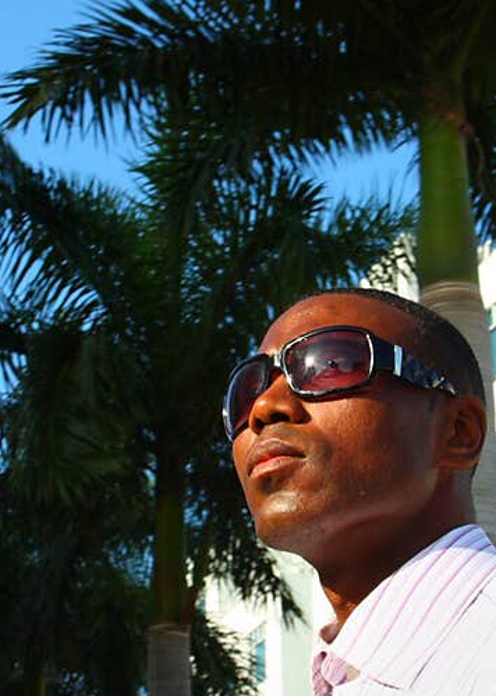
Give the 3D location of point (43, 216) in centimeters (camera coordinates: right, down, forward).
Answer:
(-201, -130, 1646)

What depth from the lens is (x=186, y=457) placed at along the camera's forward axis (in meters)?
17.3

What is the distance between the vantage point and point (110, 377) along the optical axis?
14.8m

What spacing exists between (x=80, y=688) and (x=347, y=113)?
1874 centimetres

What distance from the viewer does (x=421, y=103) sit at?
11.8 m

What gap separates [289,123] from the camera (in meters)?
12.5

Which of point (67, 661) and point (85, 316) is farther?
point (67, 661)

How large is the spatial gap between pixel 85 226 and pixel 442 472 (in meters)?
14.9

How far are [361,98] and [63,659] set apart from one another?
47.1ft

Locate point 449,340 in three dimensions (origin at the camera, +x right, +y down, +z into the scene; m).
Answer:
(0.26, -0.01, 2.17)

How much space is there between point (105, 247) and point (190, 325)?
117 cm

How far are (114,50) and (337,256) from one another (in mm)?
2656

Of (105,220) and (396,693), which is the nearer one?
(396,693)

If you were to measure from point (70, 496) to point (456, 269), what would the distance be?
6.93m

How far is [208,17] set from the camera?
12.4m

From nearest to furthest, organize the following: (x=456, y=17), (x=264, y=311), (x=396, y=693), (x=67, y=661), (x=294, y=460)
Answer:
(x=396, y=693) → (x=294, y=460) → (x=456, y=17) → (x=264, y=311) → (x=67, y=661)

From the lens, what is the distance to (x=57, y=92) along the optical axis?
12.1 m

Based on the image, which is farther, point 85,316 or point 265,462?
point 85,316

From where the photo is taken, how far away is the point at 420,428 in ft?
6.76

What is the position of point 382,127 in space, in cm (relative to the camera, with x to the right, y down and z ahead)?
(102, -168, 1269)

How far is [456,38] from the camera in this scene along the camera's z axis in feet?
37.9

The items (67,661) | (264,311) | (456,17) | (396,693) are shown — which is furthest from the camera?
(67,661)

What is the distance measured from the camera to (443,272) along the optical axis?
1089 centimetres
